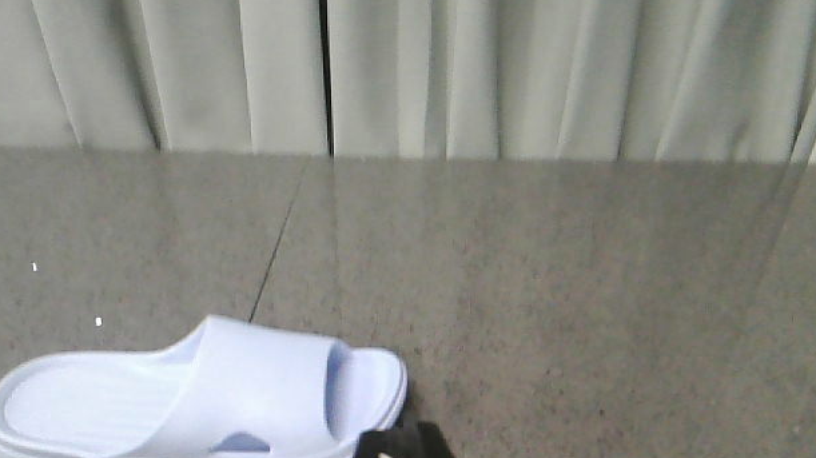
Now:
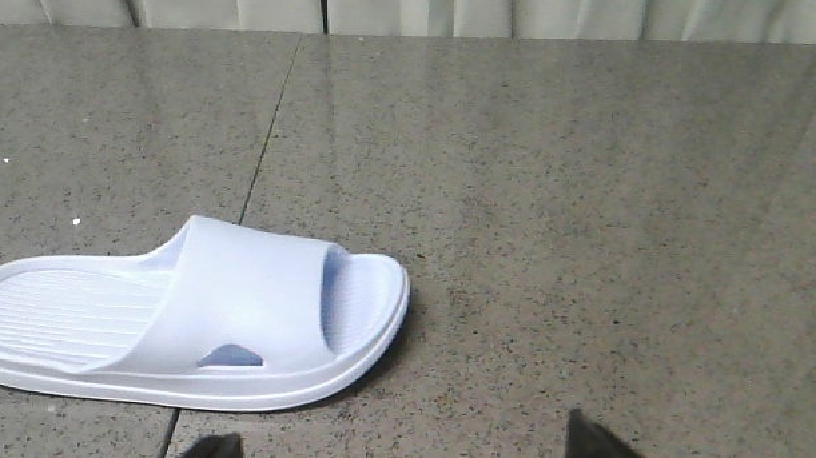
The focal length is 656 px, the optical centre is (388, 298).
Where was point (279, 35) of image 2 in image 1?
[289, 156]
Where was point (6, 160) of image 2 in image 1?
[34, 267]
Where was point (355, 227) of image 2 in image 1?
[357, 325]
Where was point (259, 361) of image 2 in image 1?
[267, 448]
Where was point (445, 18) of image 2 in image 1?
[438, 142]
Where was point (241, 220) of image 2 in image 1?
[251, 319]
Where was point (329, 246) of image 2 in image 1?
[333, 342]
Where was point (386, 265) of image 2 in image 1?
[386, 359]
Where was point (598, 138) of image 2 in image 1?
[580, 245]
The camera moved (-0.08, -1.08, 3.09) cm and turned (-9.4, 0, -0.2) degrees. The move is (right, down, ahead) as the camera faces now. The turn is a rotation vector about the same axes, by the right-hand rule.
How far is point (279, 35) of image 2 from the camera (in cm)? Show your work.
In image 1: (289, 156)
Lens distortion: small
With the camera's turn undone = (289, 156) rotated by (9.4, 0, 0.2) degrees = (285, 38)
Parallax in x = 285 − 279 = 6 px, too small to triangulate
Estimated depth ≈ 67.7 cm
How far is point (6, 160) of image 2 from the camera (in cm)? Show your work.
In image 1: (34, 267)
Lens distortion: small
With the camera's turn undone = (34, 267) rotated by (9.4, 0, 0.2) degrees = (27, 156)
Parallax in x = 27 − 6 = 21 px
Pixels from centre = 27 − 388 = -361 px
Depth = (focal length × move right − pixels from centre × move ahead) / parallax = (656 × (-0.08) − (-361) × 3.09) / 21 = (-52.48 − (-1115.49)) / 21 = 1063.01 / 21 = 50.6 cm
